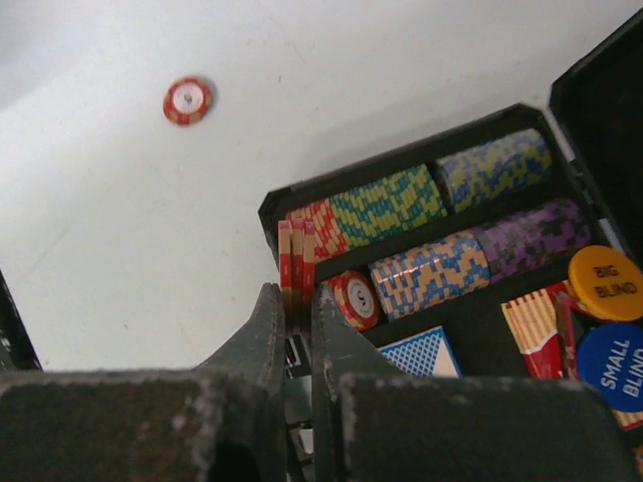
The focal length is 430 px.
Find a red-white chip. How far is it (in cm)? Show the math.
Location: (187, 100)
Edges: (168, 119), (205, 82)
Apparent size = √((205 - 168)² + (119 - 82)²) = 52 px
True size ≈ 4.5 cm
Distance = focal length × true size / apparent size = 430 × 4.5 / 52 = 37.2 cm
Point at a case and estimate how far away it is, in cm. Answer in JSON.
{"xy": [637, 99], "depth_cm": 24.2}
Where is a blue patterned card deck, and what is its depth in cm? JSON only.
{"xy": [418, 353], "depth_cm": 26.2}
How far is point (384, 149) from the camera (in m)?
0.353
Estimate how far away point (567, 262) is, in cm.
27.3
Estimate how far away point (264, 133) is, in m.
0.363
